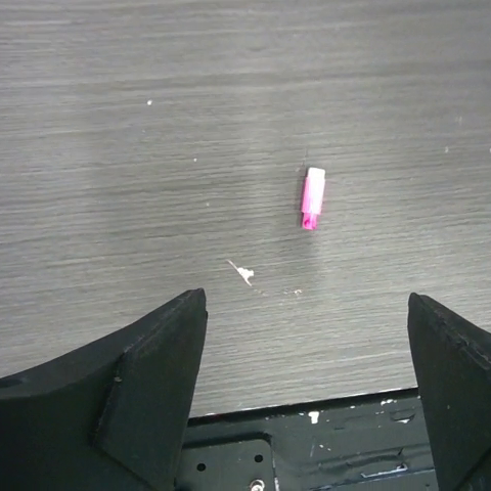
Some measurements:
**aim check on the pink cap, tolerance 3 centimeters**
no

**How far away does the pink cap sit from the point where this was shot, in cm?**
29.2 centimeters

